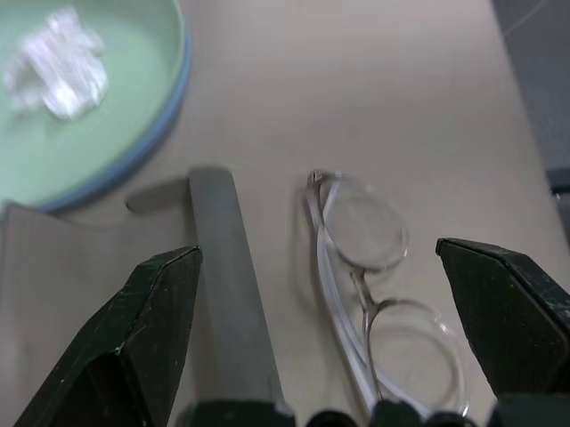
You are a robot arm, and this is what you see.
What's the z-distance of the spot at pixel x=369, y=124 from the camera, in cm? Maybe 17.4 cm.
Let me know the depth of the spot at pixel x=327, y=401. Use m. 0.130 m.
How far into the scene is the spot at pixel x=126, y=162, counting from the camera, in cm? Approximately 16.5 cm.
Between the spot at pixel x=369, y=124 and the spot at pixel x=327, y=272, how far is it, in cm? I get 7.9 cm.
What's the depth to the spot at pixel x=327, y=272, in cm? 14.6 cm, roughly.
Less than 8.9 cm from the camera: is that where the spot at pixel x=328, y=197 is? No
